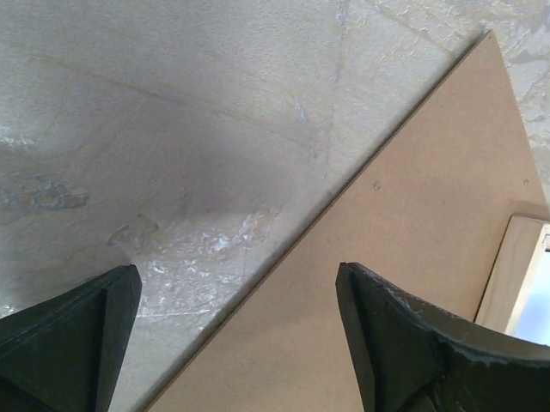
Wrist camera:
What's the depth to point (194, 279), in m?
0.163 metres
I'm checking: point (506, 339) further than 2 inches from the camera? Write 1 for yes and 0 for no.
1
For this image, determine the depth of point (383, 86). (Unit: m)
0.188 metres
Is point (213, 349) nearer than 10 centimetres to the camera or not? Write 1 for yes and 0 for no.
0
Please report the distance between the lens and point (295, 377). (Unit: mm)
206 millimetres
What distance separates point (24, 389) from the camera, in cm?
7.3 centimetres
